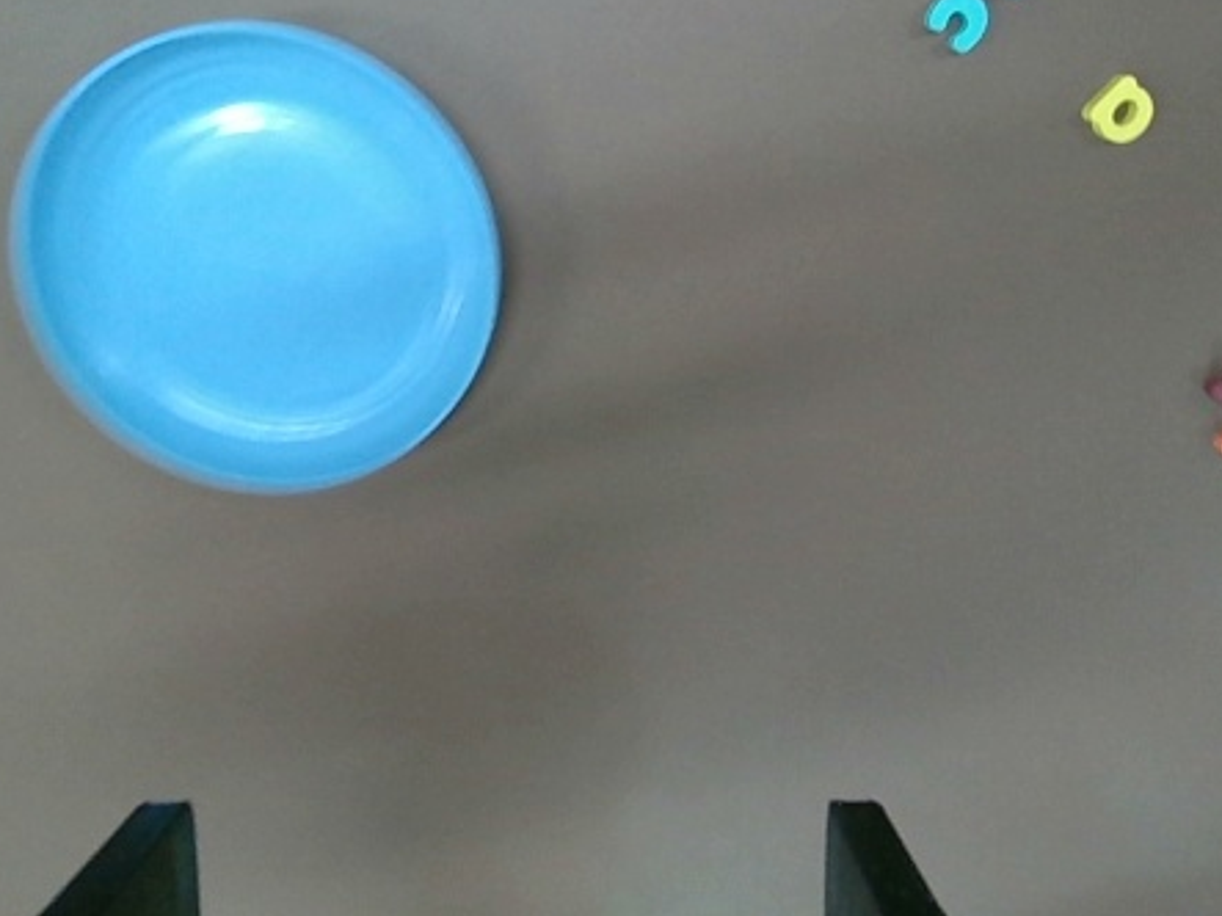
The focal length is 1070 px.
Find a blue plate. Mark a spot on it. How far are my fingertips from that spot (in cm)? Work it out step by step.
Where the fingertips would meet: pixel (515, 824), depth ~ 16.4 cm
Blue plate: pixel (257, 244), depth ~ 45.7 cm
Forward = object depth - fingertip depth = 45.7 - 16.4 = 29.3 cm
Right of the fingertips ~ -12.9 cm
Down from the fingertips ~ -13.8 cm
Straight-line distance = sqrt(forward**2 + right**2 + down**2) = sqrt(29.3**2 + (-12.9)**2 + (-13.8)**2) = 34.9 cm
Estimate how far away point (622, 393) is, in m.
0.501
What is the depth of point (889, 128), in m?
0.467
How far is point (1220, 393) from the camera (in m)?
0.522
